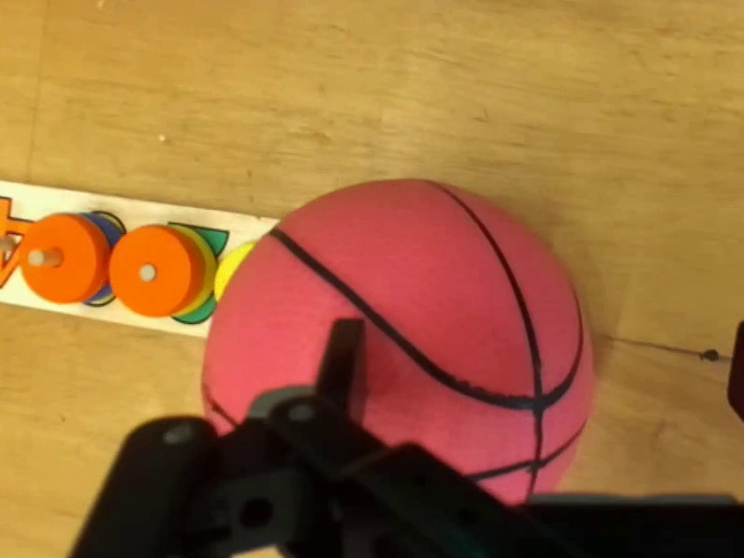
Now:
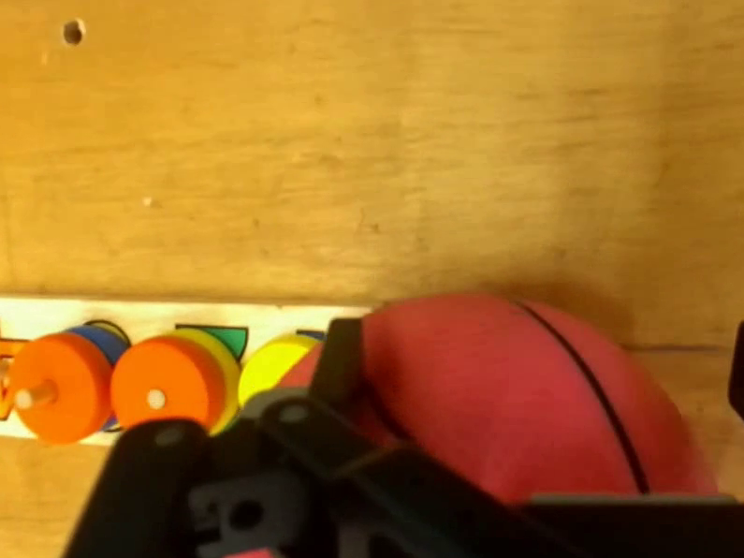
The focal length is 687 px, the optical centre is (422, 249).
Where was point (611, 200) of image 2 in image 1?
[527, 210]
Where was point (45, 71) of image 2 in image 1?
[98, 14]
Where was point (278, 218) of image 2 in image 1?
[268, 173]
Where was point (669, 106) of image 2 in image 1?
[582, 149]
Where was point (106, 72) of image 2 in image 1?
[151, 26]
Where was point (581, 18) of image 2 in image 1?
[532, 71]
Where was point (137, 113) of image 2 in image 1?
[169, 65]
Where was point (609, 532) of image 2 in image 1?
on the gripper
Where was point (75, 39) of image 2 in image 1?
out of view
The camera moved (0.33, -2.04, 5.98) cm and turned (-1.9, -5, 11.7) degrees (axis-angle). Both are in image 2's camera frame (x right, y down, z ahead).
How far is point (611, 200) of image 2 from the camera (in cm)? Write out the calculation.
In image 1: (527, 210)
Lens distortion: small
With the camera's turn undone = (527, 210) rotated by (1.9, 5, -11.7) degrees = (577, 159)
Parallax in y = 159 - 200 = -41 px
Pixels from centre = 159 - 249 = -90 px
Depth = (focal length × move down - pixels from centre × move ahead) / parallax = (687 × (-2.04) - (-90) × 5.98) / (-41) = (-1401.48 - (-538.2)) / (-41) = -863.28 / (-41) = 21.1 cm
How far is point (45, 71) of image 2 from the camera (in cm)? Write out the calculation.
In image 1: (98, 14)
Lens distortion: small
With the camera's turn undone = (98, 14) rotated by (1.9, 5, -11.7) degrees = (124, 61)
Parallax in x = 124 - 45 = 79 px
Pixels from centre = 124 - 422 = -298 px
Depth = (focal length × move right - pixels from centre × move ahead) / parallax = (687 × 0.33 - (-298) × 5.98) / 79 = (226.71 - (-1782.04)) / 79 = 2008.75 / 79 = 25.4 cm
